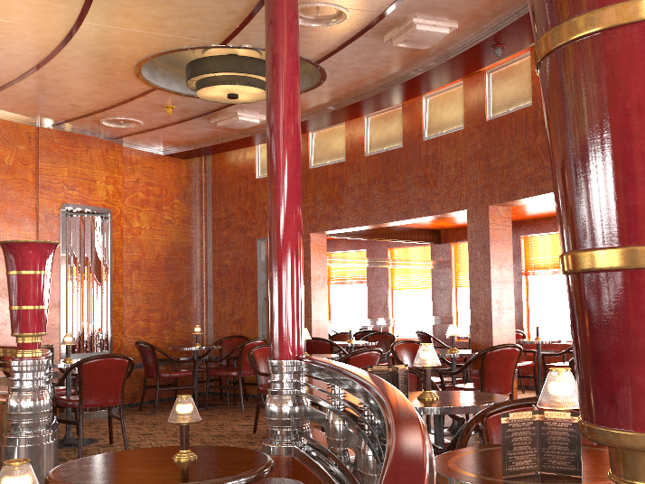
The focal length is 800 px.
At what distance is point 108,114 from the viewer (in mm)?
8515

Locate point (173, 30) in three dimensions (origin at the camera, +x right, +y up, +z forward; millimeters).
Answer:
(-1087, 1555, 5992)

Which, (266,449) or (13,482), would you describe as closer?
(13,482)

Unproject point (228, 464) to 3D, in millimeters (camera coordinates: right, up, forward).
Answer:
(-358, -847, 3060)

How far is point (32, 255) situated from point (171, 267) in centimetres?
520

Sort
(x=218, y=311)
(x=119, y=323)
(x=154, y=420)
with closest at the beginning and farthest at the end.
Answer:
1. (x=154, y=420)
2. (x=119, y=323)
3. (x=218, y=311)

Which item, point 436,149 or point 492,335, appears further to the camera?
point 436,149

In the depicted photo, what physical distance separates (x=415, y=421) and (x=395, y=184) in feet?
22.4

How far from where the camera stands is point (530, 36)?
599cm

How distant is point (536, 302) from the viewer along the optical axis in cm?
1051

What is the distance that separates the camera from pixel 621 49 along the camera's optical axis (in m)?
0.74

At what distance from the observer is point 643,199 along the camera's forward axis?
730 mm

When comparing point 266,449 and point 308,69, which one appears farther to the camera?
point 308,69

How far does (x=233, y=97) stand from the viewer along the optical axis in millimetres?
7136

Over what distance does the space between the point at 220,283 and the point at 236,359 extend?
4.77 feet

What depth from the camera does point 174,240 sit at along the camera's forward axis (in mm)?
10585

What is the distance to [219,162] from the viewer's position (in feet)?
36.0

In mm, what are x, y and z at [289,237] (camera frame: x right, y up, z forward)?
(-190, 29, 4691)

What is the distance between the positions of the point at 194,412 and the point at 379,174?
5918mm

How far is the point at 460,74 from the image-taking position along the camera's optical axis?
22.9 ft

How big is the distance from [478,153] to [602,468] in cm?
570

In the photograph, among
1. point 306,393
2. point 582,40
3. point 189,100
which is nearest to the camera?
point 582,40

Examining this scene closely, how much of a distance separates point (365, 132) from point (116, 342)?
150 inches
